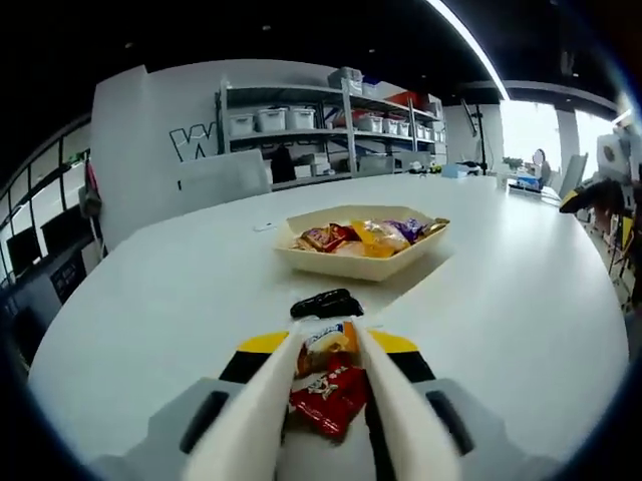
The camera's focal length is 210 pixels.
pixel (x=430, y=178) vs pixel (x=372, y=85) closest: pixel (x=430, y=178)
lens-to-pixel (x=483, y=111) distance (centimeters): 354
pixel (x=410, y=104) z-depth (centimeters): 287
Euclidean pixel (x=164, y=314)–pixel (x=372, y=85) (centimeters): 334
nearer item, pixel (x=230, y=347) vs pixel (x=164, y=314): pixel (x=230, y=347)
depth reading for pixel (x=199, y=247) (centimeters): 35
